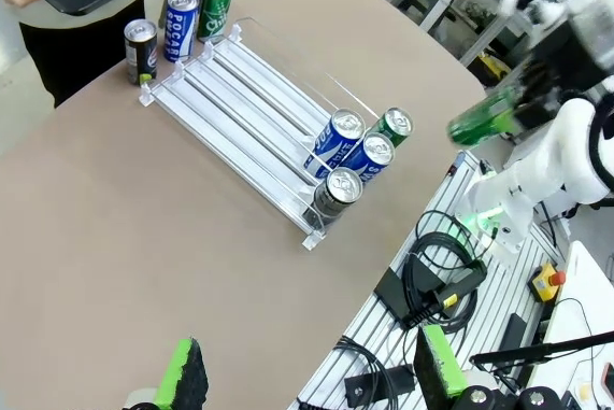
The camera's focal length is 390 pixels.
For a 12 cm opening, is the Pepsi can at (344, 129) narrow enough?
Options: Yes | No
Yes
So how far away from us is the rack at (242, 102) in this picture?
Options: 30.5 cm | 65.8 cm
65.8 cm
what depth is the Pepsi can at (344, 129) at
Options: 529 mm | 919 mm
529 mm
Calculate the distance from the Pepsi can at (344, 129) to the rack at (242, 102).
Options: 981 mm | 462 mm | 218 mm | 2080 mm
218 mm
